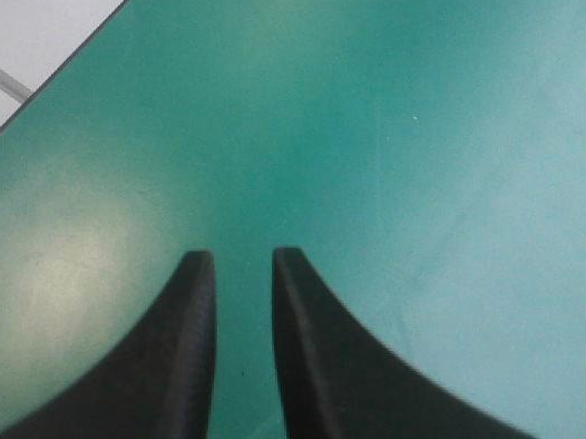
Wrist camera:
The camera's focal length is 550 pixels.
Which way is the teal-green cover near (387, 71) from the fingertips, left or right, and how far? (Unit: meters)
0.071 meters right
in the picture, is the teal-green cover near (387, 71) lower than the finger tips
No
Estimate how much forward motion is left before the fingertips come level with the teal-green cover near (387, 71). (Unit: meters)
Roughly 0.155 meters
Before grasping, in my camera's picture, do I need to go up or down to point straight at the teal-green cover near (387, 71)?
Up
